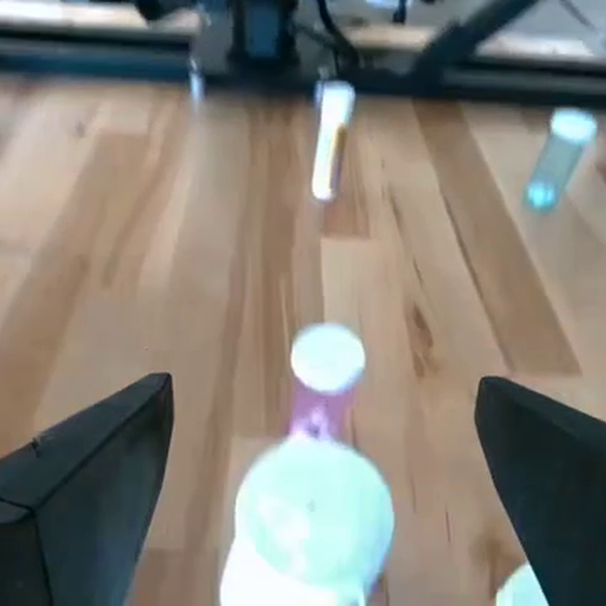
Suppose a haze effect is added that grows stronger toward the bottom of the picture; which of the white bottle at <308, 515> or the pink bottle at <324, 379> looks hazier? the white bottle
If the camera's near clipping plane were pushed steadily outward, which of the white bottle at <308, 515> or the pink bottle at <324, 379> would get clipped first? the white bottle
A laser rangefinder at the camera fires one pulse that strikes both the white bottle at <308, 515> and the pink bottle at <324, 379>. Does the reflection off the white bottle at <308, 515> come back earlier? yes
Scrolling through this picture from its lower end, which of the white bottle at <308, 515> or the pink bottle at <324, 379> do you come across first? the white bottle
